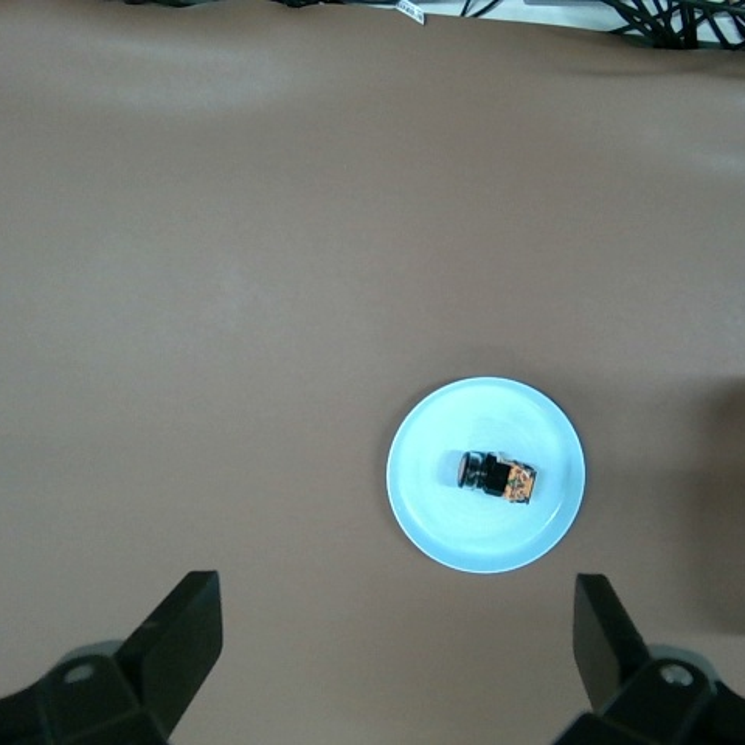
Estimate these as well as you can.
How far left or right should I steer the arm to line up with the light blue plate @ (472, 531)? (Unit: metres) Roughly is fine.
About 0.05 metres right.
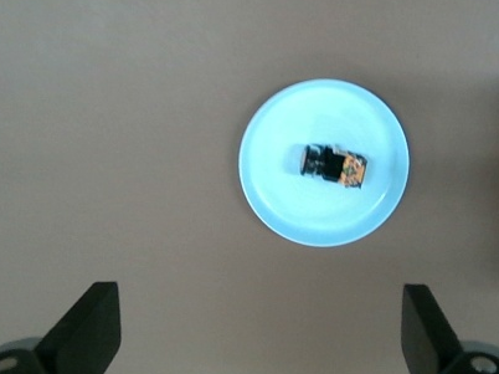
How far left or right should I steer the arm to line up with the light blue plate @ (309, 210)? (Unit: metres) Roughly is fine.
About 0.03 metres right.
